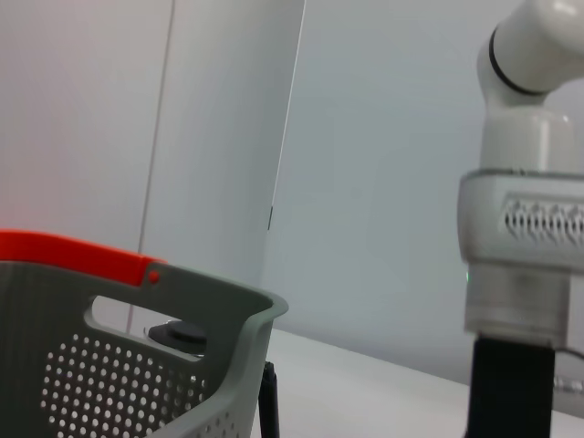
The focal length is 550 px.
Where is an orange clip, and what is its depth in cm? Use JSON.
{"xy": [74, 255], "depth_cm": 44.1}
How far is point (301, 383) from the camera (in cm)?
74.1
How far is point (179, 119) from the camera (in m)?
0.65
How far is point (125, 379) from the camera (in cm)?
42.5
